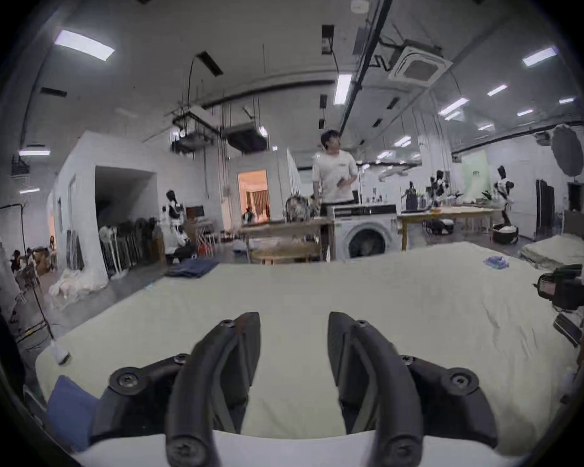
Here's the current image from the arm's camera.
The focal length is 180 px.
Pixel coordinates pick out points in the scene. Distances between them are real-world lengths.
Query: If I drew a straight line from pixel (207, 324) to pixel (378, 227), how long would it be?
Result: about 1.47 metres
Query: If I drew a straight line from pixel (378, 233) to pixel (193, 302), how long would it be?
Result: about 1.52 metres
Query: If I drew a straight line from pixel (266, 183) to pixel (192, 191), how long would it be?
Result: about 2.71 metres
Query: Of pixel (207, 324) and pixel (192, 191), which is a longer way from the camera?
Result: pixel (192, 191)
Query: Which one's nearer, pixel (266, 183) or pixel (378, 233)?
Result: pixel (378, 233)
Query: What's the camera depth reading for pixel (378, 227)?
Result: about 1.47 metres
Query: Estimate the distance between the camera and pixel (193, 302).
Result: about 0.58 metres
